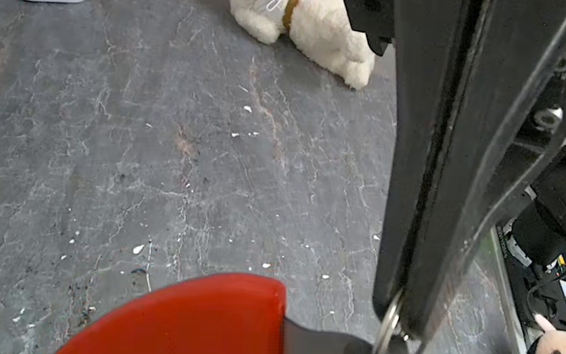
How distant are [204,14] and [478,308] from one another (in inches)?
19.88

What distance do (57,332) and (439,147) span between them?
34.8 centimetres

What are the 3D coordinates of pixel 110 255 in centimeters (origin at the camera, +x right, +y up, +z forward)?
(-12.9, -5.4, 41.3)

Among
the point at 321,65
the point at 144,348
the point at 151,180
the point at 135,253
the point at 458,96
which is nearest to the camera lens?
the point at 458,96

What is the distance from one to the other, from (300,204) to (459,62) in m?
0.42

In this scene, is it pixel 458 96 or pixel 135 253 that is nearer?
pixel 458 96

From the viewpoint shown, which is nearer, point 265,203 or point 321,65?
point 265,203

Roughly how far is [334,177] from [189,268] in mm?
191

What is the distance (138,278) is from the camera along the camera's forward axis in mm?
407

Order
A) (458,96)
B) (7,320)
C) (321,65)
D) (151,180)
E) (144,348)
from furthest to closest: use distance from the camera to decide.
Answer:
(321,65) > (151,180) > (7,320) > (144,348) > (458,96)

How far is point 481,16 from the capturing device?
8.4 cm

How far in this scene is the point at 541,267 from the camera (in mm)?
516

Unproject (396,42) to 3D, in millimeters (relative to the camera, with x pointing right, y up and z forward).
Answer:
(24, 26, 92)

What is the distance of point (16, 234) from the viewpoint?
0.40 metres

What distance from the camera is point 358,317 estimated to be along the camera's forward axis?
437 mm

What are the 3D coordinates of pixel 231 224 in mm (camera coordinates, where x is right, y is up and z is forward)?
(-43, -38, 462)

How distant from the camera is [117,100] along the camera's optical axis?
51.8cm

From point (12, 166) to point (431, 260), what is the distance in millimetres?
429

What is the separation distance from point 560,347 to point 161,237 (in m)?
0.35

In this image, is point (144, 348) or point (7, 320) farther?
point (7, 320)

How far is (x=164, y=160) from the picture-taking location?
486 millimetres

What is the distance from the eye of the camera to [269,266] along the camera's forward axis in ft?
1.46

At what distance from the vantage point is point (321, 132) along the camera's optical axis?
1.909ft
